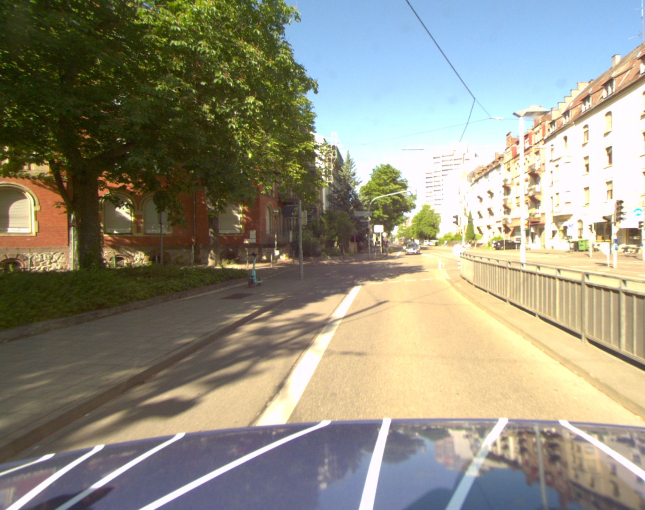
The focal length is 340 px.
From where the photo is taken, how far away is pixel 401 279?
1435 centimetres

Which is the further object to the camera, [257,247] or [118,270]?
[257,247]

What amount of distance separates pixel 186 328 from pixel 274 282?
28.0 ft

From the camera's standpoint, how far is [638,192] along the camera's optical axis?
998 inches

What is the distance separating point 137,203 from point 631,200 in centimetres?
3928

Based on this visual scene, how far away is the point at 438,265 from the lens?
67.1 ft

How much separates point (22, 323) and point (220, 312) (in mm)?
3253

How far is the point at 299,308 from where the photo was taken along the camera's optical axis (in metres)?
9.48

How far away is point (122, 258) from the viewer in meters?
24.4

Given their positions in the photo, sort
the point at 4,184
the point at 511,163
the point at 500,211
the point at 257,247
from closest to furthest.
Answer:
the point at 4,184 → the point at 257,247 → the point at 511,163 → the point at 500,211

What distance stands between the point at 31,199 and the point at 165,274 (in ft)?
51.4

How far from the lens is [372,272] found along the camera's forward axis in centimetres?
1823

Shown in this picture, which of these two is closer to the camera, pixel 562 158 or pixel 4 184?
pixel 4 184

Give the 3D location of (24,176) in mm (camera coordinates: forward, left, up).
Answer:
(20154, 14275, 3913)

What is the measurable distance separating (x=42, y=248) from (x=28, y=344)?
19191mm

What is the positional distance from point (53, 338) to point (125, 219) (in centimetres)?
1993

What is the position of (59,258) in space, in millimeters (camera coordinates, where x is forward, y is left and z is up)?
(22636, 14301, -170)

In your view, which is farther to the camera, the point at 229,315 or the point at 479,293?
the point at 479,293

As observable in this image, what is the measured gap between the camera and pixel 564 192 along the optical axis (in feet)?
118

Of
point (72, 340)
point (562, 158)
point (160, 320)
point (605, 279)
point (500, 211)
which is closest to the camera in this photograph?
point (72, 340)

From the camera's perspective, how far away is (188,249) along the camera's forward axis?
85.2ft

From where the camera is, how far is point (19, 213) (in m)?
21.9

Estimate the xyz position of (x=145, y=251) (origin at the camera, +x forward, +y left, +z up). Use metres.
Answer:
(24.88, 10.96, 0.24)
